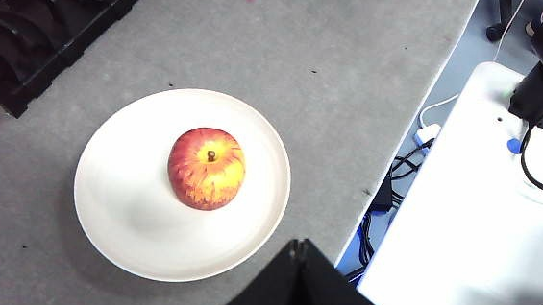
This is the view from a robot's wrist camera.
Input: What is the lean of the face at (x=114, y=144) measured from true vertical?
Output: 64 deg.
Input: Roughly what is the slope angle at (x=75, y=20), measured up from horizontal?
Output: 11 deg.
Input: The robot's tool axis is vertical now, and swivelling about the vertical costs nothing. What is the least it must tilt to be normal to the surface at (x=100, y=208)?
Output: 20 deg.
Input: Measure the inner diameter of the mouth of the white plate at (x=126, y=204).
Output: 7 inches.
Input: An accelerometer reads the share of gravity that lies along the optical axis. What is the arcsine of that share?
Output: 63 deg.
